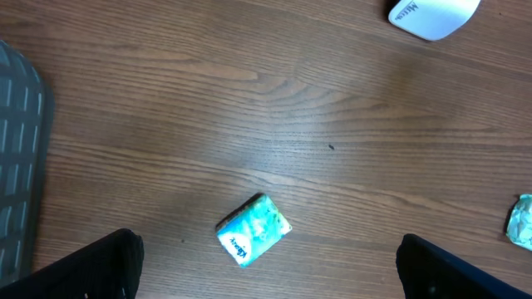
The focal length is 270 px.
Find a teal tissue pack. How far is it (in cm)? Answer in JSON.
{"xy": [252, 231], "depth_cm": 30.9}
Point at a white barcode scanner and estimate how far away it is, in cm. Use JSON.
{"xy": [431, 19], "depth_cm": 34.5}
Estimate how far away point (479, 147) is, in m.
0.397
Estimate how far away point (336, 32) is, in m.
0.363
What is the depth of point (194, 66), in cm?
33.0
